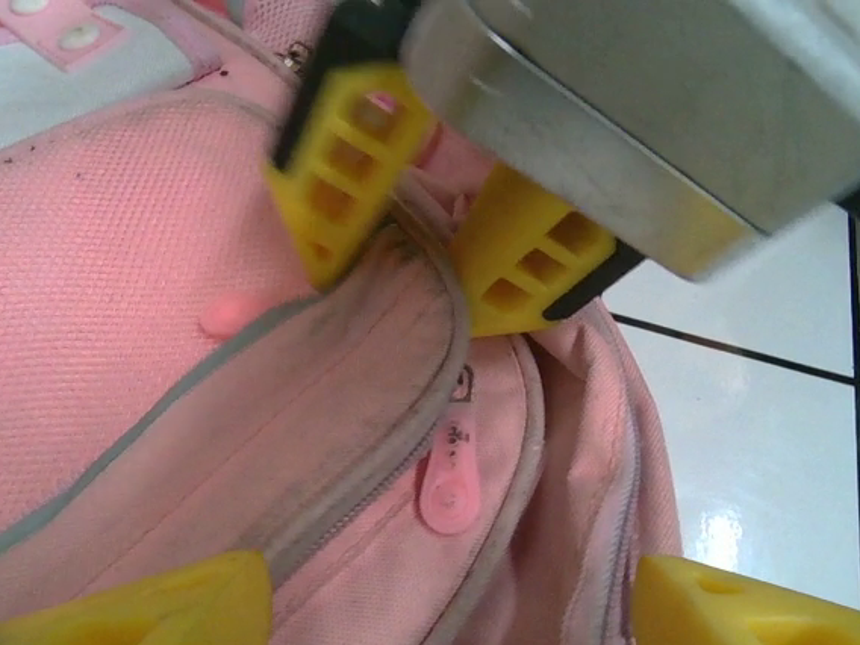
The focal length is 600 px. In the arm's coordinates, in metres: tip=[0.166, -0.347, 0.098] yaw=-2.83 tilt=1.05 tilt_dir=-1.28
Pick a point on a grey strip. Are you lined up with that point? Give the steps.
Grey strip: pixel (282, 314)
Going straight down, the gripper lands at: (445, 626)
Gap right in the picture ≈ -0.039 m
Gap up in the picture ≈ 0.067 m
Picture right, in the arm's axes = (cos(yaw), sin(yaw)) = (cos(-2.83), sin(-2.83)) = (-0.952, -0.307)
Picture up, in the arm's axes = (-sin(yaw), cos(yaw)) = (0.307, -0.952)
Move = gap right × picture right + gap up × picture up = -0.039 × (-0.952, -0.307) + 0.067 × (0.307, -0.952) = (0.058, -0.052) m
New position = tip + move = (0.166, -0.347) + (0.058, -0.052) = (0.224, -0.399) m
Length of the move = √(0.058² + (-0.052)²) = 0.078 m
Lined up (within 0.02 m)? 0.078 ≥ 0.02, so no
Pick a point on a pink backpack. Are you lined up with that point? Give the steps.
Pink backpack: pixel (409, 541)
Going straight down, the gripper lands at: (445, 626)
Gap right in the picture ≈ -0.007 m
Gap up in the picture ≈ 0.017 m
Picture right, in the arm's axes = (cos(yaw), sin(yaw)) = (cos(-2.83), sin(-2.83)) = (-0.952, -0.307)
Picture up, in the arm's axes = (-sin(yaw), cos(yaw)) = (0.307, -0.952)
Move = gap right × picture right + gap up × picture up = -0.007 × (-0.952, -0.307) + 0.017 × (0.307, -0.952) = (0.012, -0.014) m
New position = tip + move = (0.166, -0.347) + (0.012, -0.014) = (0.178, -0.361) m
Length of the move = √(0.012² + (-0.014)²) = 0.018 m
Lined up (within 0.02 m)? 0.018 < 0.02, so yes
